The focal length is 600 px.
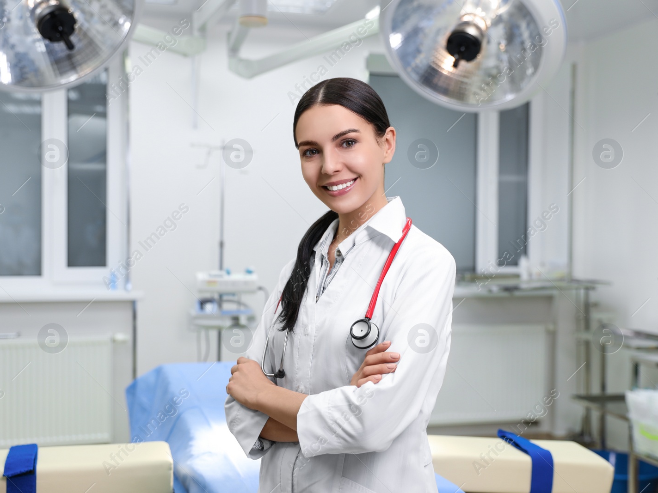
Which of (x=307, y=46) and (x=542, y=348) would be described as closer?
(x=307, y=46)

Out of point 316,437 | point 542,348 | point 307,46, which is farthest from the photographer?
point 542,348

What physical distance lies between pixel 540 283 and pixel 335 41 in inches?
77.0

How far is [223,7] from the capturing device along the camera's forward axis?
8.09 feet

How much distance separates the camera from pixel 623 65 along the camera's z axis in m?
3.38

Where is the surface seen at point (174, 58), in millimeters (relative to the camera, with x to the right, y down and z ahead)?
(-819, -995, 3157)

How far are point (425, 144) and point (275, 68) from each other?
4.12ft

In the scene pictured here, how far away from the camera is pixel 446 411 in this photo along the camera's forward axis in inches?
137

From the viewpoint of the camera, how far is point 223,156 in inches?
127

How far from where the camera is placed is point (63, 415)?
302cm

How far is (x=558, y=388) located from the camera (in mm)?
3723

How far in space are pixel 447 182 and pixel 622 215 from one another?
101cm

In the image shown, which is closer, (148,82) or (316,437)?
(316,437)

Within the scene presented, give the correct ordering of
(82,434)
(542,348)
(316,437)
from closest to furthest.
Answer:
(316,437), (82,434), (542,348)

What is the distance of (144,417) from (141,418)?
25 mm

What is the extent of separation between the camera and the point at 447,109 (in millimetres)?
3486

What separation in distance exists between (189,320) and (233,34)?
1.50 meters

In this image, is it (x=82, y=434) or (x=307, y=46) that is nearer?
(x=307, y=46)

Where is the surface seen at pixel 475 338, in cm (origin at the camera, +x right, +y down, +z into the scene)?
(87, 55, 352)

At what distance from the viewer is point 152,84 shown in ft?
10.3

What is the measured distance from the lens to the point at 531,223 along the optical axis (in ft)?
12.3

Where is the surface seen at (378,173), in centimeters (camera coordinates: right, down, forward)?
(8, -12, 101)

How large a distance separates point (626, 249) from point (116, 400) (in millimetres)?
2936
